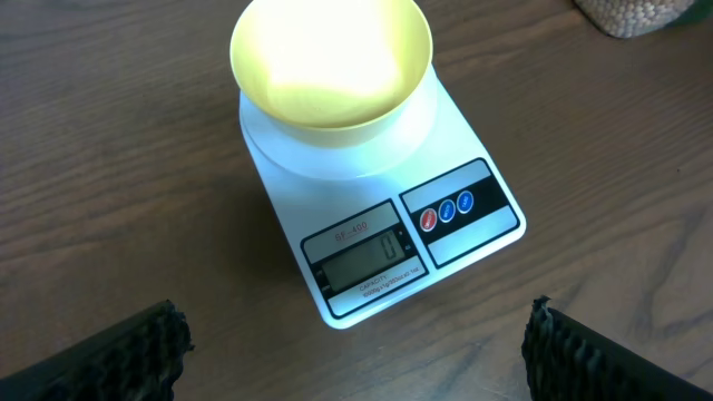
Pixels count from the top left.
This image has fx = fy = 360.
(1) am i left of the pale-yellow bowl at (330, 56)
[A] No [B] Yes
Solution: [A]
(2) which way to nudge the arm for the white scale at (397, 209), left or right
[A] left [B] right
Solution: [B]
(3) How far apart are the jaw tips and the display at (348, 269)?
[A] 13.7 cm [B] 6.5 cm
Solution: [A]
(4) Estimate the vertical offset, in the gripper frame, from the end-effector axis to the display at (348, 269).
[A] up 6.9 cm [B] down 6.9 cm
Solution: [B]
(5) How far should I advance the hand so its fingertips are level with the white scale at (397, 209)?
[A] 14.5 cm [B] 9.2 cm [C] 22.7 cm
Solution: [A]
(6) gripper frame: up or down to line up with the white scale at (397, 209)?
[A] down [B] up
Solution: [A]
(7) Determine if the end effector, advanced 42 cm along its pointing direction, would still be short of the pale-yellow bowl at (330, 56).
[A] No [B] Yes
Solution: [A]
